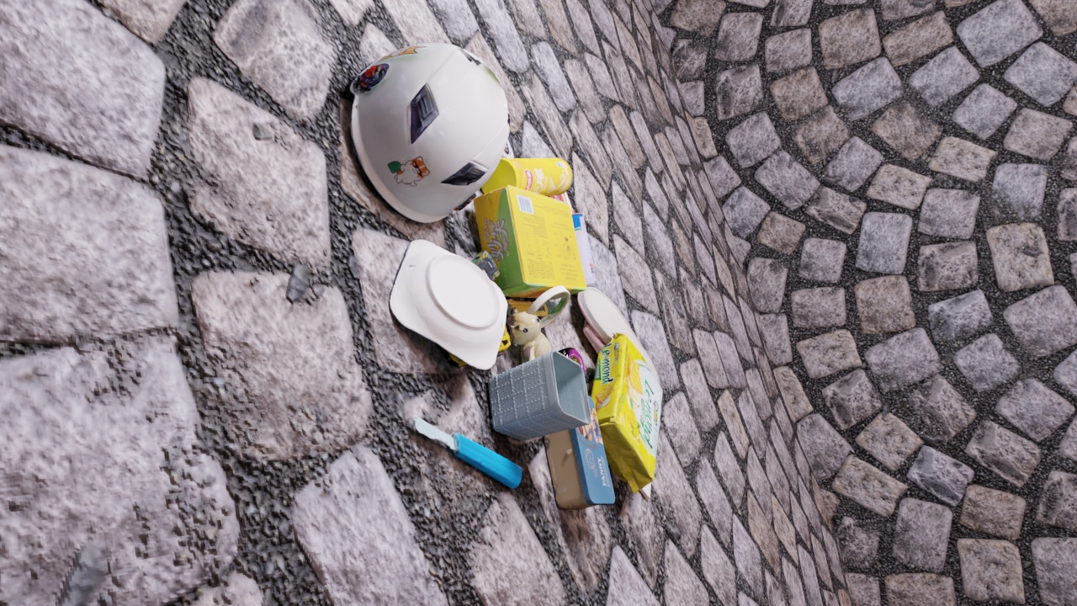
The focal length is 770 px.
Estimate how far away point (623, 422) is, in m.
1.280
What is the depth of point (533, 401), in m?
1.003
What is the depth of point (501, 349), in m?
1.016
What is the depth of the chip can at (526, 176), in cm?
132.4
